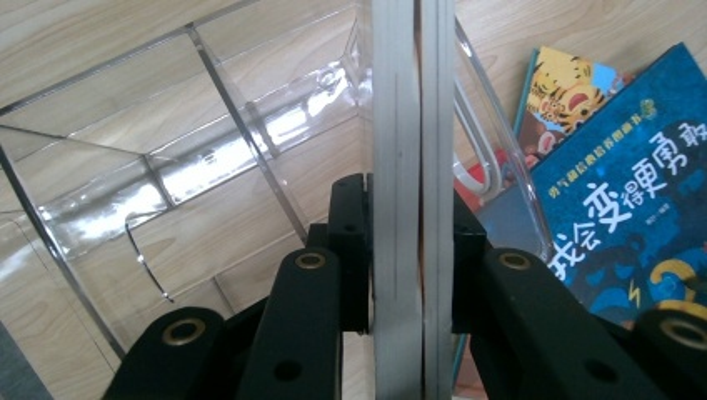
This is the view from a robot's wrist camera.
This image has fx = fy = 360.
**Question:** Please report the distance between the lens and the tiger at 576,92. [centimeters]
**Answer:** 26.6

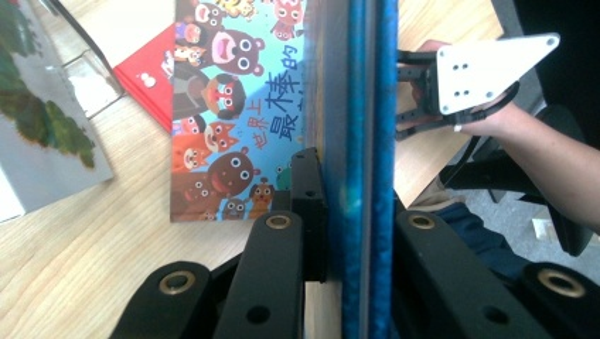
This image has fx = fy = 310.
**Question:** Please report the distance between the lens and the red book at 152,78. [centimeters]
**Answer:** 28.2

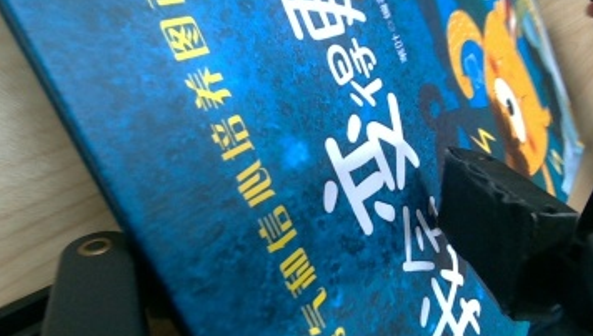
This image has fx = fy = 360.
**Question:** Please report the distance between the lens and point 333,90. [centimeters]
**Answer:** 9.9

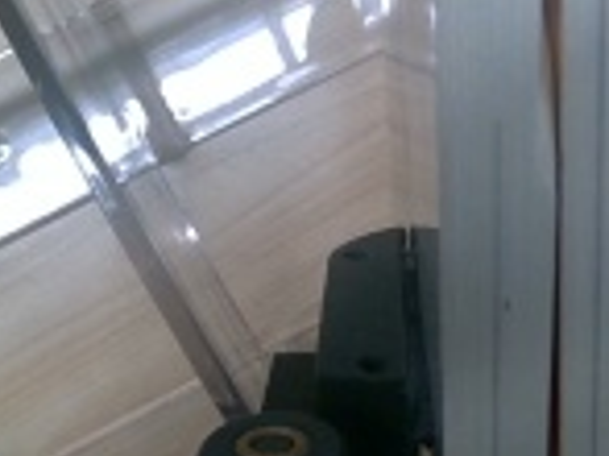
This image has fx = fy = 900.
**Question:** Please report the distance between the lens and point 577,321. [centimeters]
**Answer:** 6.9

